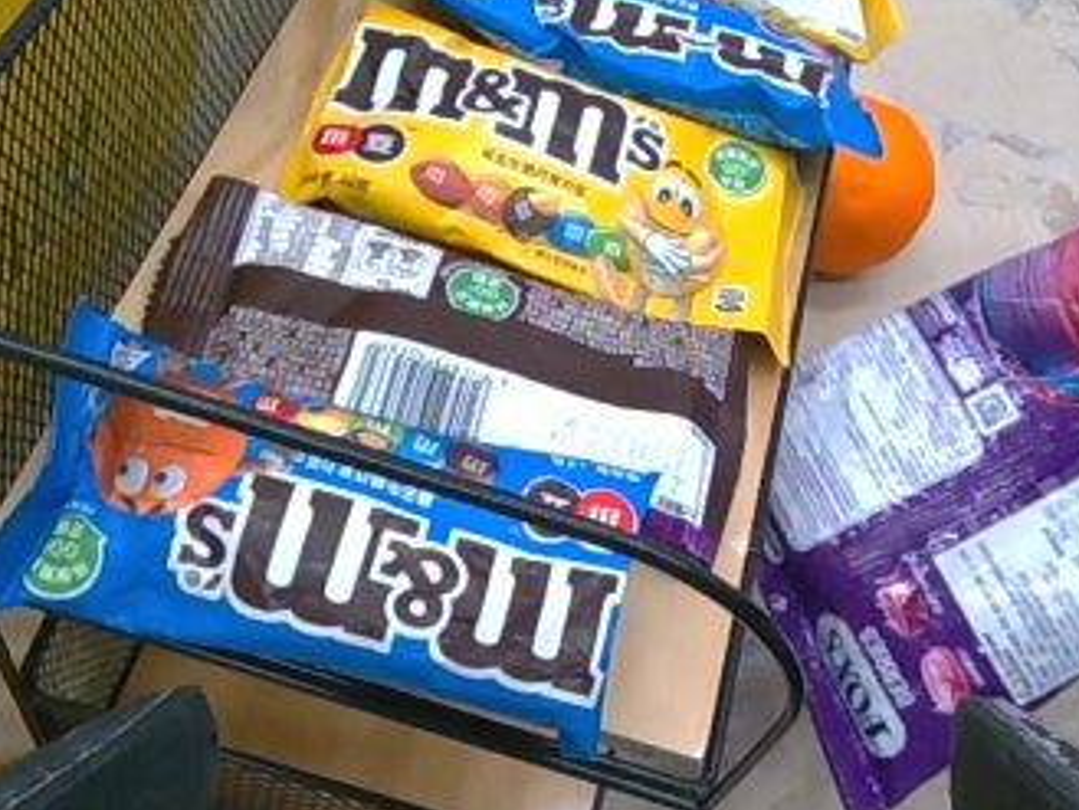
1. Moving from the orange at pixel (877, 198) to the yellow packet at pixel (660, 214), does the horizontal pixel coordinate increase?
no
2. If the camera had to dodge the orange at pixel (877, 198), which way should it dodge, right or left?
left
